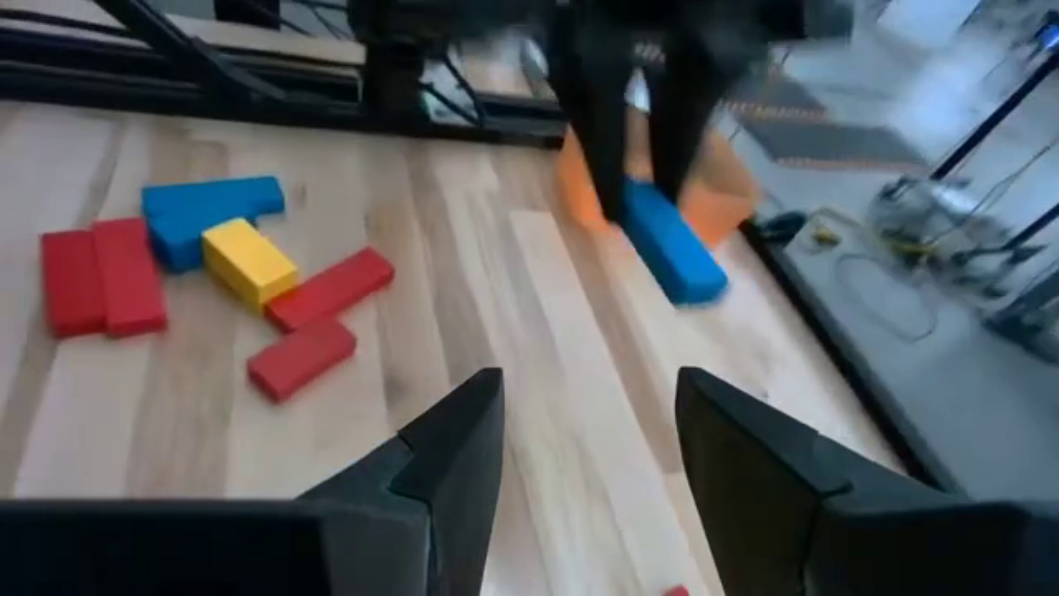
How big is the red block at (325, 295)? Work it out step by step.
Physical size ≈ 9.1 cm
Edge pixels: (275, 323), (388, 260)
Size in the image = √((388 - 275)² + (323 - 260)²) = 129 px
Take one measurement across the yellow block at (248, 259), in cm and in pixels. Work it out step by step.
Physical size ≈ 3.9 cm
Edge pixels: (227, 283), (267, 239)
Size in the image = √((267 - 227)² + (283 - 239)²) = 59 px
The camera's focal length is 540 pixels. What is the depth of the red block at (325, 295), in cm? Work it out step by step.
Distance = focal length × physical size / size in the image = 540 × 9.1 / 129 = 38.1 cm
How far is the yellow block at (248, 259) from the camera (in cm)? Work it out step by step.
Distance = focal length × physical size / size in the image = 540 × 3.9 / 59 = 35.7 cm
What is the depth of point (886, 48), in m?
4.721
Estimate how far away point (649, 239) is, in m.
0.236
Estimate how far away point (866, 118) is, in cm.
356.0
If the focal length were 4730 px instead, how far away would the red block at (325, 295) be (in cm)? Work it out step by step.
Distance = focal length × physical size / size in the image = 4730 × 9.1 / 129 = 333.7 cm
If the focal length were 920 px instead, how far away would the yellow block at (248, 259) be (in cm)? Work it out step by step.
Distance = focal length × physical size / size in the image = 920 × 3.9 / 59 = 60.8 cm
